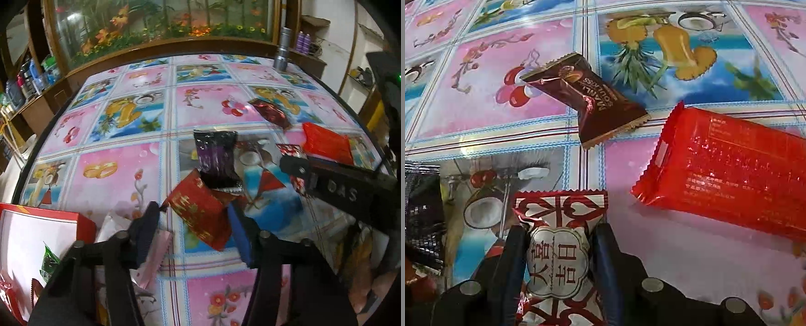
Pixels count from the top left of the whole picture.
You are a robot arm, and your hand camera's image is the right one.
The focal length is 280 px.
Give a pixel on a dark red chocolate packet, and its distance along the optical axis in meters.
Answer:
(590, 96), 0.146 meters

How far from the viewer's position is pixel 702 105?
0.163 metres

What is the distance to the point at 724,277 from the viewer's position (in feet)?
0.367

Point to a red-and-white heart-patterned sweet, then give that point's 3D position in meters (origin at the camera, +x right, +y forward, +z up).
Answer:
[557, 259], at (-0.018, 0.105, -0.038)

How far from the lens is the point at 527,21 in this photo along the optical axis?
24.8 centimetres

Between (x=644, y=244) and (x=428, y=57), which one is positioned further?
(x=428, y=57)

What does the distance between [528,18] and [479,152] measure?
164 mm

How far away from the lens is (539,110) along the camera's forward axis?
176mm

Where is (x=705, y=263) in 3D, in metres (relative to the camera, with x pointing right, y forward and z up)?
(0.046, 0.117, -0.045)

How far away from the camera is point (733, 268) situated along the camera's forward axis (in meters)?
0.113

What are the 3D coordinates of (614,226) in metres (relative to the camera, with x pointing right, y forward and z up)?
(0.005, 0.131, -0.030)

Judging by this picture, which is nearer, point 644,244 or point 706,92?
point 644,244

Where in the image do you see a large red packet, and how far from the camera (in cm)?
[743,177], 11.9 cm

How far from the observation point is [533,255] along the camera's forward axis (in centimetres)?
10.5

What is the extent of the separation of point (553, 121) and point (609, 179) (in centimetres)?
5.4

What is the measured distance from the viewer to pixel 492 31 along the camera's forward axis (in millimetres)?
250

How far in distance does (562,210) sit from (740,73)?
15.1 cm

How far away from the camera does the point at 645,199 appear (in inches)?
5.09

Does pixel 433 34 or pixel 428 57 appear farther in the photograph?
pixel 433 34

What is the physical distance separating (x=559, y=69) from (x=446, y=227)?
0.117 meters
